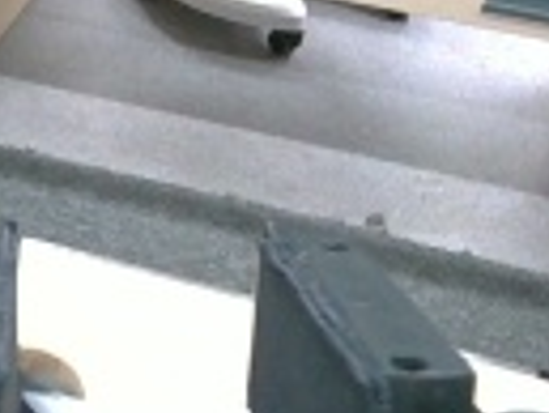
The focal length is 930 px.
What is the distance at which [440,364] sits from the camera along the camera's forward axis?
79mm

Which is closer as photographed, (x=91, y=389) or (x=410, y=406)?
(x=410, y=406)

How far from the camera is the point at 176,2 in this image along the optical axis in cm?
197.0

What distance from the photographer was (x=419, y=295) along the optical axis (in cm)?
139.3

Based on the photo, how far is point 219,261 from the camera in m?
1.37

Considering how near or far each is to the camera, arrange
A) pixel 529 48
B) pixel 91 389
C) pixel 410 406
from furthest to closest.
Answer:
1. pixel 529 48
2. pixel 91 389
3. pixel 410 406

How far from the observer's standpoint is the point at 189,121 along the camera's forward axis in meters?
1.63

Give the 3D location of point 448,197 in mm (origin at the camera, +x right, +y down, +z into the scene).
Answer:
(267, -12, 1594)

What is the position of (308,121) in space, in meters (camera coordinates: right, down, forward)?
(0.051, -0.150, 1.699)

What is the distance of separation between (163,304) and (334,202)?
1.12 metres

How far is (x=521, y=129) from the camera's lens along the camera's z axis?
180.8 centimetres

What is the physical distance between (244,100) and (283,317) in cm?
163.8

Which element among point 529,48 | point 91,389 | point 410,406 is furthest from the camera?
point 529,48

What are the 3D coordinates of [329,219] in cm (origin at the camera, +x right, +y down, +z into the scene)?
(7.7, 2.1, 149.4)

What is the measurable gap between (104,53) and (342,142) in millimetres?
481

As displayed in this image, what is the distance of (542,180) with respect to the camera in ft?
5.54

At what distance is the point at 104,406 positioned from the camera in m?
0.34

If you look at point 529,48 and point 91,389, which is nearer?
point 91,389

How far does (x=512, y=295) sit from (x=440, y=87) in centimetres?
56.9

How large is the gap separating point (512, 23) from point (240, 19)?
0.61m

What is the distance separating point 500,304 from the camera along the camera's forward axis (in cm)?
141.2

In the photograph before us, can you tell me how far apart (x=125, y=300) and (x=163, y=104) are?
1275 millimetres

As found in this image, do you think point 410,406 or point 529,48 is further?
point 529,48
